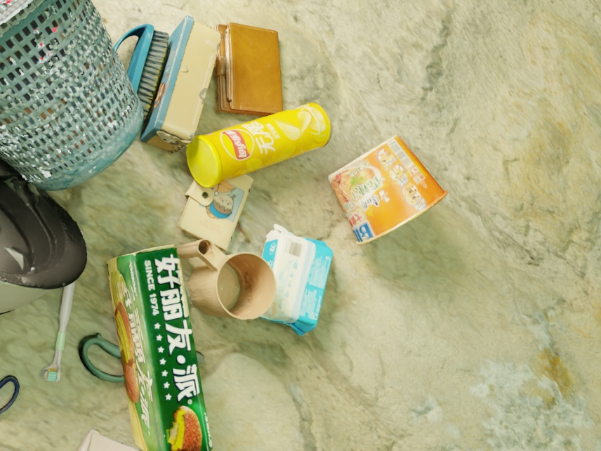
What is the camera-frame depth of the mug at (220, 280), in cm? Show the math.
Edges: (177, 253), (275, 282)
Actual span across the view ≈ 13.4 cm
Apparent span = sqrt((275 - 177)^2 + (282 - 253)^2) = 102 px
Focal length ≈ 640 px
Depth = focal length * actual span / apparent span = 640 * 13.4 / 102 = 84.1 cm
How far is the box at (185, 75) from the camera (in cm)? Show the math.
Edges: (200, 23), (163, 149)
Actual span across the view ≈ 17.7 cm
Apparent span = sqrt((200 - 163)^2 + (149 - 23)^2) = 131 px
Depth = focal length * actual span / apparent span = 640 * 17.7 / 131 = 86.5 cm
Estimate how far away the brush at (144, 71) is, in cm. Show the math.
Edges: (116, 41), (149, 113)
Actual span across the view ≈ 10.5 cm
Apparent span = sqrt((149 - 116)^2 + (113 - 41)^2) = 79 px
Depth = focal length * actual span / apparent span = 640 * 10.5 / 79 = 85.1 cm
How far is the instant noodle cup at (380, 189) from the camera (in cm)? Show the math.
Edges: (344, 213), (423, 165)
Actual span across the view ≈ 13.6 cm
Apparent span = sqrt((423 - 344)^2 + (213 - 165)^2) = 92 px
Depth = focal length * actual span / apparent span = 640 * 13.6 / 92 = 94.6 cm
